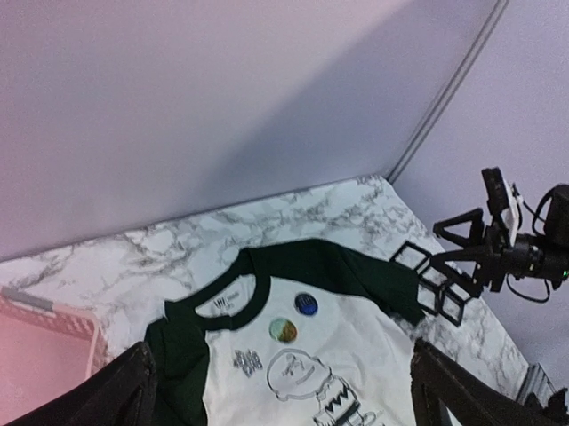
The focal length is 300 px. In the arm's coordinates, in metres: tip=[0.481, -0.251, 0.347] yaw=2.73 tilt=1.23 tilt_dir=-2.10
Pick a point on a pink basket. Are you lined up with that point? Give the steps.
Pink basket: at (54, 345)
Going straight down, the gripper lands at: (200, 417)
Gap right in the image ≈ -0.211 m
Gap up in the image ≈ 0.050 m
Image right, in the arm's axes = (cos(yaw), sin(yaw)) = (cos(2.73), sin(2.73)) = (-0.916, 0.400)
Image up, in the arm's axes = (-sin(yaw), cos(yaw)) = (-0.400, -0.916)
Move = gap right * image right + gap up * image up = -0.211 * (-0.916, 0.400) + 0.050 * (-0.400, -0.916) = (0.173, -0.130) m
Target = tip + move = (0.481, -0.251) + (0.173, -0.130) = (0.654, -0.381) m
Distance to move = sqrt(0.173^2 + (-0.130)^2) = 0.216 m
Lined up (within 0.02 m)? 0.216 >= 0.02, so no
